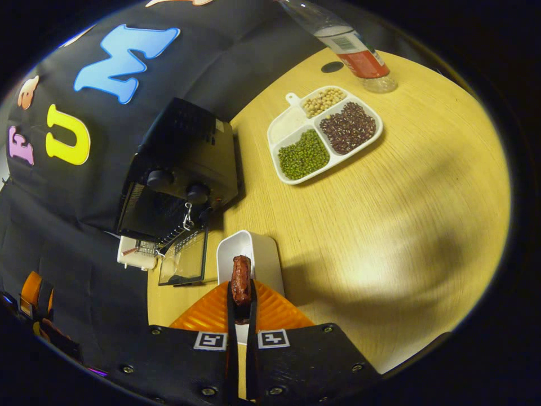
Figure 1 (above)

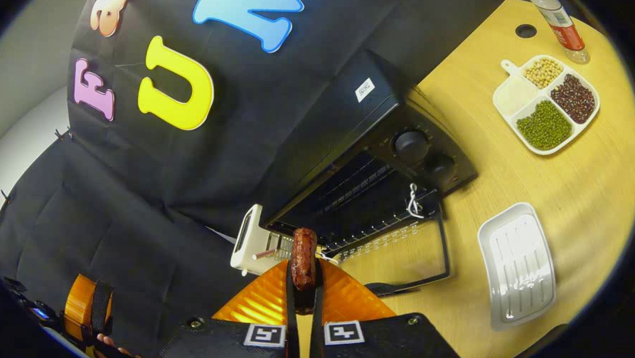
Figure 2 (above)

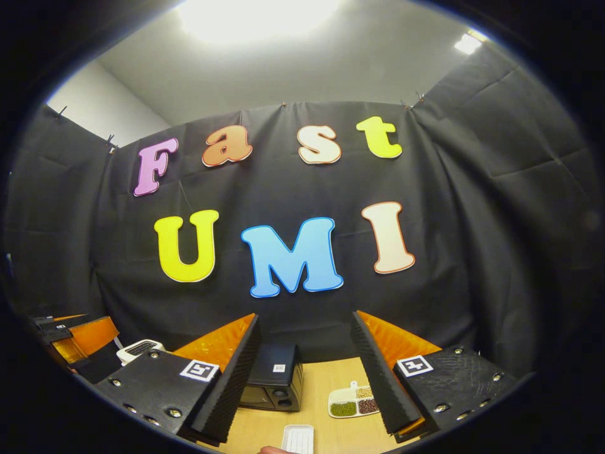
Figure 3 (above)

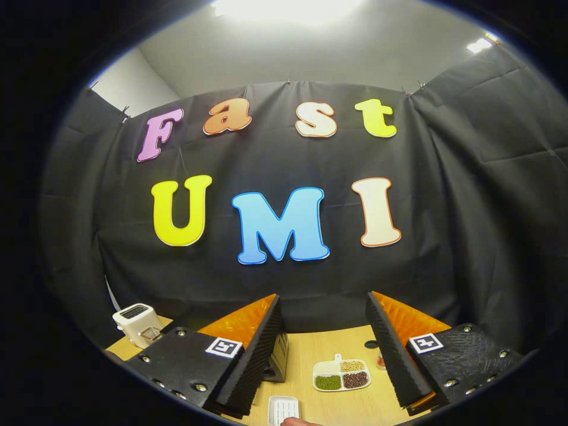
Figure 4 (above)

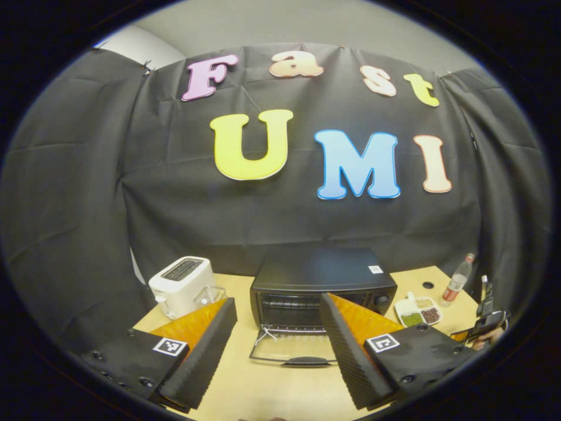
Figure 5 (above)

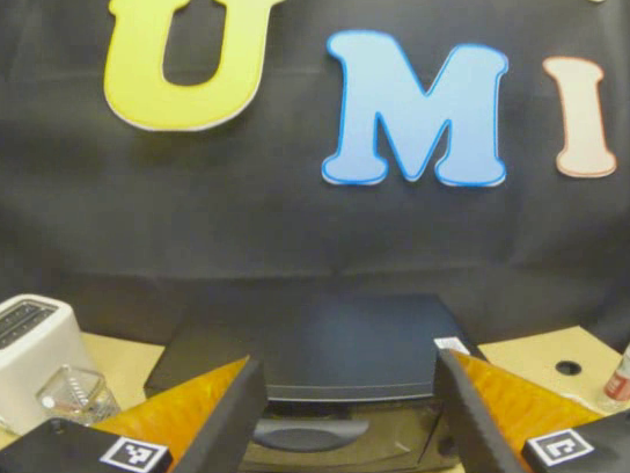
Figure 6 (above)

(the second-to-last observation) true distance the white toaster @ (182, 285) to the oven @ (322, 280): 0.369 m.
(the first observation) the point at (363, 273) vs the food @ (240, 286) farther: The point at (363, 273).
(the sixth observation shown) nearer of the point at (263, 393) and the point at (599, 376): The point at (263, 393).
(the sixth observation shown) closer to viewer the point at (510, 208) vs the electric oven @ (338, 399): The electric oven @ (338, 399).
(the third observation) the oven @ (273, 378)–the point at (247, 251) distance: 0.502 m.
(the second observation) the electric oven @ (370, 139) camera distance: 0.237 m.
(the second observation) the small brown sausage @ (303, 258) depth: 0.114 m.
